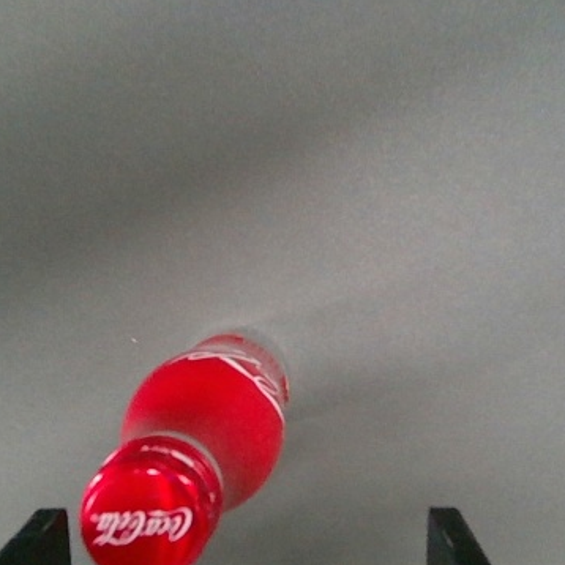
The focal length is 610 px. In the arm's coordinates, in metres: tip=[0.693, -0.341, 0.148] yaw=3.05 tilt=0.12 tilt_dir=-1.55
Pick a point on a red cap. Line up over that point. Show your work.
Red cap: pixel (145, 521)
Spot straight below the gripper: (247, 499)
Gap right in the image: about -0.016 m
Gap up in the image: about 0.013 m (measured parallel to the ground, though from here the point appears below the landing spot)
Image right, in the arm's axes = (cos(yaw), sin(yaw)) = (cos(3.05), sin(3.05)) = (-0.996, 0.091)
Image up, in the arm's axes = (-sin(yaw), cos(yaw)) = (-0.091, -0.996)
Move = gap right * image right + gap up * image up = -0.016 * (-0.996, 0.091) + 0.013 * (-0.091, -0.996) = (0.015, -0.014) m
Goal = tip + move = (0.693, -0.341) + (0.015, -0.014) = (0.708, -0.355) m
Length of the move = sqrt(0.015^2 + (-0.014)^2) = 0.021 m
Lined up already (within 0.02 m)? 0.021 >= 0.02, so no
